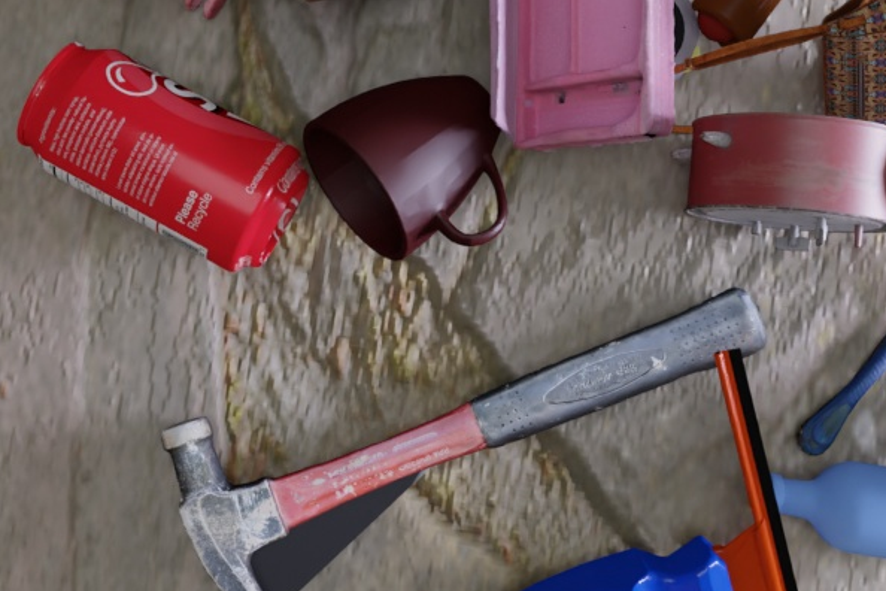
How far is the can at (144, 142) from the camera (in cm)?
72.5
